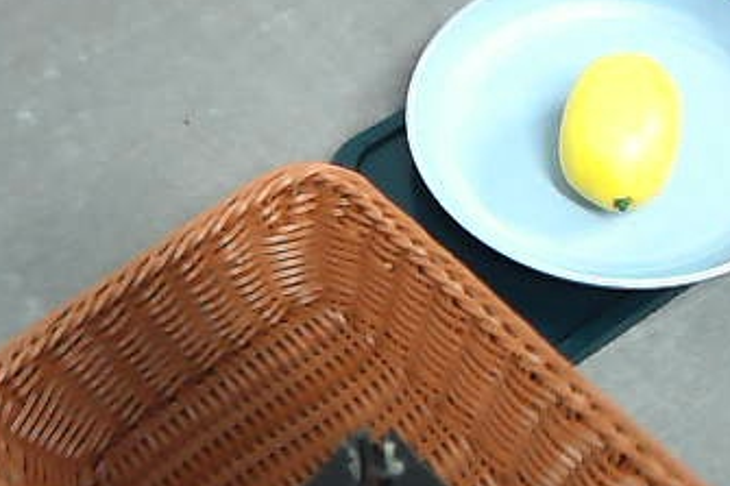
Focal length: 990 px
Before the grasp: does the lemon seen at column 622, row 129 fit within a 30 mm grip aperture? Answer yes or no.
no
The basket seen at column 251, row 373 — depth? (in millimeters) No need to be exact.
approx. 440 mm
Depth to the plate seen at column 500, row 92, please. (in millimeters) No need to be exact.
approx. 517 mm
